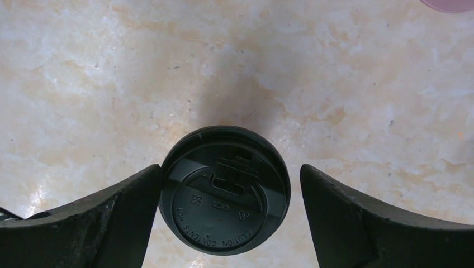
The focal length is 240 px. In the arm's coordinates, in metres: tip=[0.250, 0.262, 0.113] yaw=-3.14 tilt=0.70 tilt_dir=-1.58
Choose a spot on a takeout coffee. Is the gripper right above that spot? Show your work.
Takeout coffee: at (224, 190)
Spot straight below the gripper: (230, 168)
Gap right in the picture ≈ -0.004 m
Gap up in the picture ≈ -0.013 m
Picture right, in the arm's axes = (cos(yaw), sin(yaw)) = (cos(-3.14), sin(-3.14)) = (-1.000, -0.002)
Picture up, in the arm's axes = (-sin(yaw), cos(yaw)) = (0.002, -1.000)
Move = gap right × picture right + gap up × picture up = -0.004 × (-1.000, -0.002) + (-0.013) × (0.002, -1.000) = (0.004, 0.013) m
Target = tip + move = (0.250, 0.262) + (0.004, 0.013) = (0.254, 0.275) m
Length of the move = √(0.004² + 0.013²) = 0.014 m
Lined up (within 0.02 m)? 0.014 < 0.02, so yes
